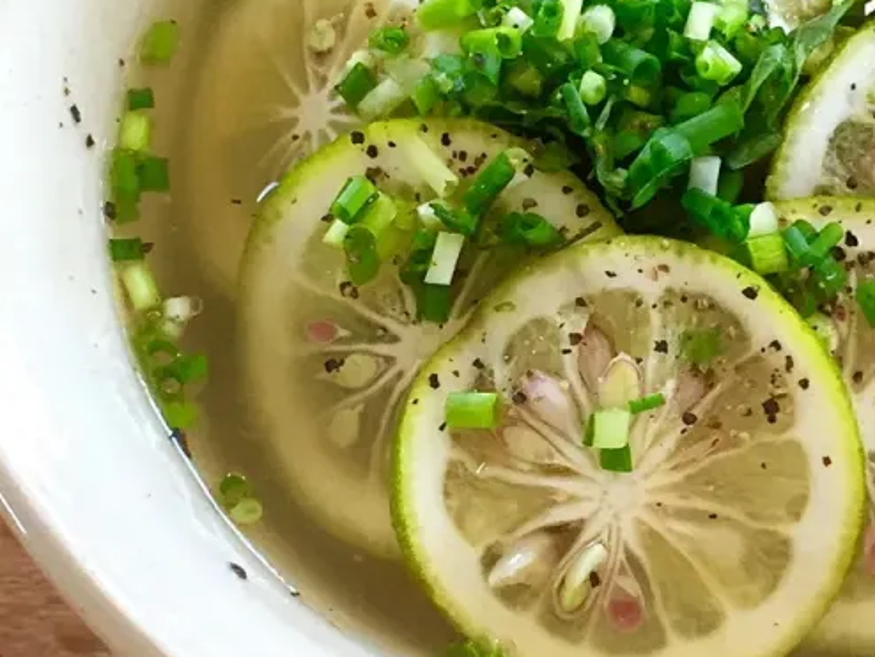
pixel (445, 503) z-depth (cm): 24.6
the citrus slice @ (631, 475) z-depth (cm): 24.8
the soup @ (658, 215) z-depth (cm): 25.4
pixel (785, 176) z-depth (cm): 25.5
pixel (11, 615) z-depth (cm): 25.5
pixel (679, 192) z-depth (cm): 25.1
